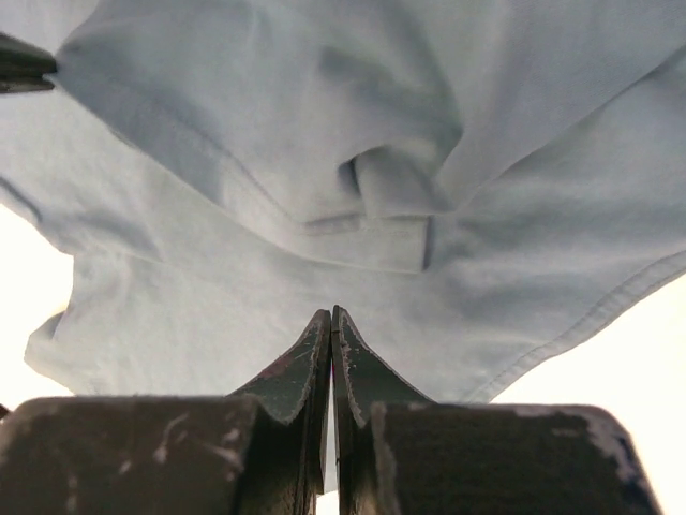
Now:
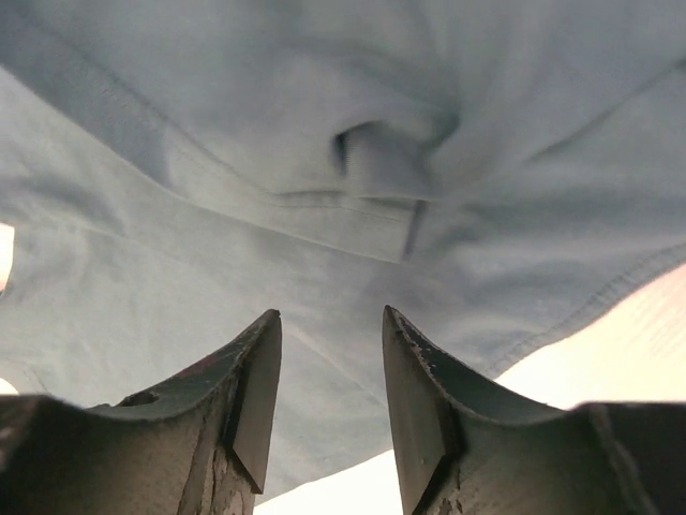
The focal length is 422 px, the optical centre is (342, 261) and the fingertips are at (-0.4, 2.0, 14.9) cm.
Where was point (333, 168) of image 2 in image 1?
[348, 193]
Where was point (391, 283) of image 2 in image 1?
[394, 298]
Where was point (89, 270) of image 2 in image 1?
[132, 292]
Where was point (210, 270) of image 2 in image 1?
[234, 290]
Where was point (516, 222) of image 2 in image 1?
[508, 236]
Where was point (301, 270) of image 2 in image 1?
[312, 288]
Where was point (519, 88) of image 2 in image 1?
[503, 104]
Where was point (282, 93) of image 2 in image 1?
[306, 123]
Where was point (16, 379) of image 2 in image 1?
[78, 390]
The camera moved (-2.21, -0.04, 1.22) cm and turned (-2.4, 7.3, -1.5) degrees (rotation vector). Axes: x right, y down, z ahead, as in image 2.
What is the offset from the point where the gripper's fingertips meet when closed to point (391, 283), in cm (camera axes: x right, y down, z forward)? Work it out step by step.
In image 1: (394, 298)
Lens distortion: small
Corrected for the turn = (394, 298) rotated by (2.4, -7.3, 1.5) degrees = (339, 281)
Parallax in x = 339 - 391 = -52 px
Pixels from centre = 339 - 342 = -3 px
Depth = (focal length * move right - pixels from centre * move ahead) / parallax = (422 * (-2.21) - (-3) * 1.22) / (-52) = (-932.62 - (-3.66)) / (-52) = -928.96 / (-52) = 17.9 cm
Right of the camera = (x - centre x) * depth / focal length = (391 - 342) * 17.9 / 422 = 2.1 cm
Down from the camera = (y - centre y) * depth / focal length = (283 - 261) * 17.9 / 422 = 0.9 cm
From the fingertips = (right, down, depth) - fingertips = (2.1, 0.9, 17.9) - (-0.4, 2.0, 14.9) = (2.5, -1.1, 3.0) cm
Between the fingers? no
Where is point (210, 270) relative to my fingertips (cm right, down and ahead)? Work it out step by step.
In image 1: (234, 290)
Lens distortion: small
Corrected for the turn = (234, 290) rotated by (2.4, -7.3, 1.5) degrees = (174, 269)
Parallax in x = 174 - 210 = -36 px
Pixels from centre = 174 - 342 = -168 px
Depth = (focal length * move right - pixels from centre * move ahead) / parallax = (422 * (-2.21) - (-168) * 1.22) / (-36) = (-932.62 - (-204.96)) / (-36) = -727.66 / (-36) = 20.2 cm
Right of the camera = (x - centre x) * depth / focal length = (210 - 342) * 20.2 / 422 = -6.3 cm
Down from the camera = (y - centre y) * depth / focal length = (270 - 261) * 20.2 / 422 = 0.4 cm
From the fingertips = (right, down, depth) - fingertips = (-6.3, 0.4, 20.2) - (-0.4, 2.0, 14.9) = (-5.9, -1.6, 5.3) cm
Between the fingers? no
